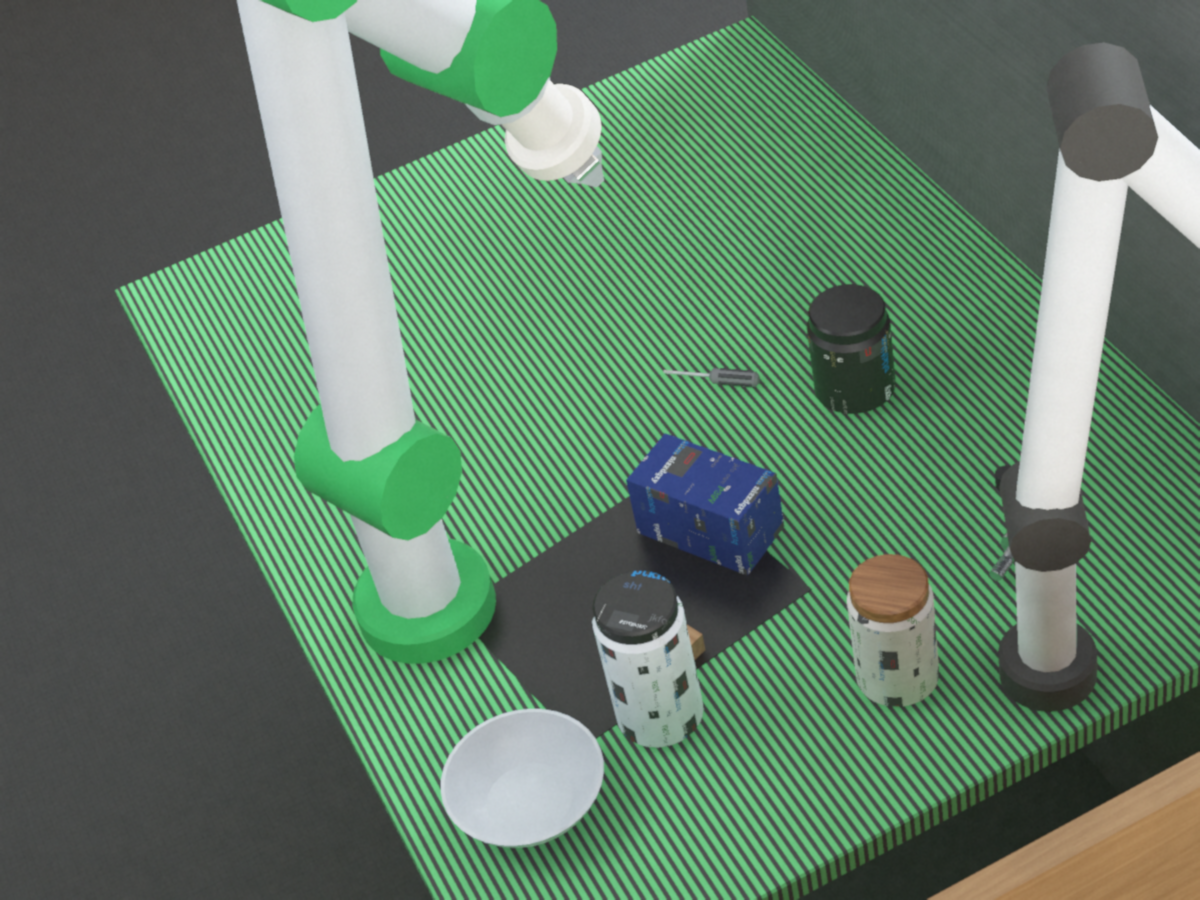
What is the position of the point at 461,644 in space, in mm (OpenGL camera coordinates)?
(-122, -171, -1855)

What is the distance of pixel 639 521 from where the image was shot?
1.913m

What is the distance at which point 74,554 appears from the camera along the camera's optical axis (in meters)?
3.047

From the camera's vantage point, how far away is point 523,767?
1.760m

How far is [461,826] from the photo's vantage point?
1.687 meters

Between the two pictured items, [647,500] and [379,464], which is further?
[647,500]

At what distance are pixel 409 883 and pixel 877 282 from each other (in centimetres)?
96.6

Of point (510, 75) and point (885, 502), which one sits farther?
point (885, 502)

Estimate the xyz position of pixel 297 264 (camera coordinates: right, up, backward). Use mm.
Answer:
(-231, 142, -1611)

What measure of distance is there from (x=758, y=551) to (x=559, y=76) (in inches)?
77.61

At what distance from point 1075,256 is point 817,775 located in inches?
20.58

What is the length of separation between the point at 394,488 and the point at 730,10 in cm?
222.4

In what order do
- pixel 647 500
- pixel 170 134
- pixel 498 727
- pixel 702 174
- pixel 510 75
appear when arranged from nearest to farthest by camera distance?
pixel 510 75
pixel 498 727
pixel 647 500
pixel 702 174
pixel 170 134

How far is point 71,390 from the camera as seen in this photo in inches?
130.15

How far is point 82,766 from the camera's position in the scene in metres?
2.766

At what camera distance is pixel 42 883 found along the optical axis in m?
2.644

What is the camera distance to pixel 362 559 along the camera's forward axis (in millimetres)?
1964

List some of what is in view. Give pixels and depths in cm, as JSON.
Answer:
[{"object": "bowl", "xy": [522, 778], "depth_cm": 175.2}]
